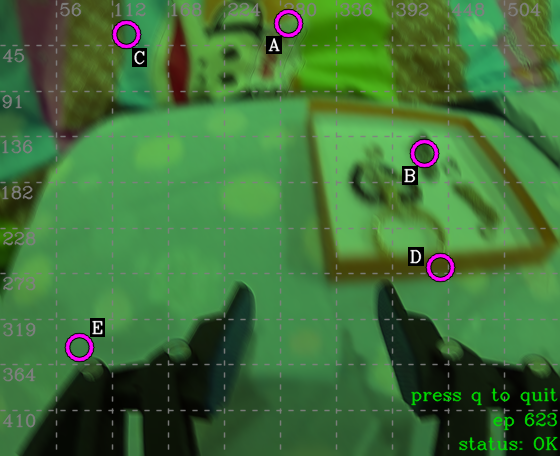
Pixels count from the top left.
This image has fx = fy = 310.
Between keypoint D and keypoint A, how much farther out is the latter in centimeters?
around 15.9 centimeters

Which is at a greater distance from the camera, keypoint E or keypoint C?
keypoint C

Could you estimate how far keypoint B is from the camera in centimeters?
around 29.4 centimeters

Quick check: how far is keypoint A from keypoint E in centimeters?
around 42.5 centimeters

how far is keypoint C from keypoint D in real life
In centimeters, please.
around 45.9 centimeters

